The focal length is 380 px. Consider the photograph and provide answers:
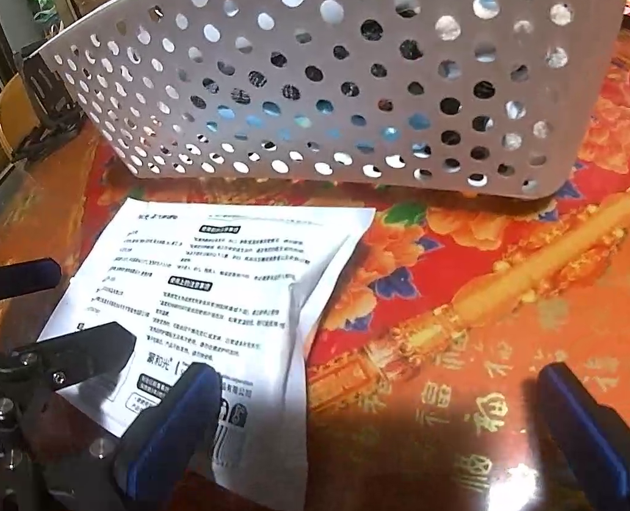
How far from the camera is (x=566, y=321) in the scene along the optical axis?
11.8cm

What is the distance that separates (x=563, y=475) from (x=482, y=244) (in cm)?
10.1

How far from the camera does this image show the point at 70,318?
16.5 cm

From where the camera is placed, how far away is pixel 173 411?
3.43 inches

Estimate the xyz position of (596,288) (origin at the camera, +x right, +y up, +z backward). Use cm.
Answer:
(11.4, -1.4, -12.2)

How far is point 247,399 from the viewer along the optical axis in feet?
0.379

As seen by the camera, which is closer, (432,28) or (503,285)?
(432,28)

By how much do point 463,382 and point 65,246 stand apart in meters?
0.273

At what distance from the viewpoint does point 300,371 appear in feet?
0.397

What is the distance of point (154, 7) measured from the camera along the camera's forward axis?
0.361 feet

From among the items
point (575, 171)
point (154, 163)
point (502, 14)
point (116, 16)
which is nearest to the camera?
point (502, 14)

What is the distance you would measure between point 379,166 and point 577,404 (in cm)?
12.0

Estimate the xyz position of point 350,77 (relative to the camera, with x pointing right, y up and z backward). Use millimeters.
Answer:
(10, 62, -120)

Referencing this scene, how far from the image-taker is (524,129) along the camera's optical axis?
115 mm

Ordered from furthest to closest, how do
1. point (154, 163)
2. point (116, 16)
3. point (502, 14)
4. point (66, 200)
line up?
point (66, 200) → point (154, 163) → point (116, 16) → point (502, 14)

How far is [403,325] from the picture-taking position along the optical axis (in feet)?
0.451

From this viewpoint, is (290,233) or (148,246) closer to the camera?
(290,233)

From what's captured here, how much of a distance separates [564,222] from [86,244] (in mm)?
287

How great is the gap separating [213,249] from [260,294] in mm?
39

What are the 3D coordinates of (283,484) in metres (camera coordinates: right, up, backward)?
(-0.013, -0.073, -0.105)

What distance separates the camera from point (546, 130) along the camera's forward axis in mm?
114

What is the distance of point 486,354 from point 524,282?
0.118 ft

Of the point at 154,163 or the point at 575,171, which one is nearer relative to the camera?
the point at 575,171
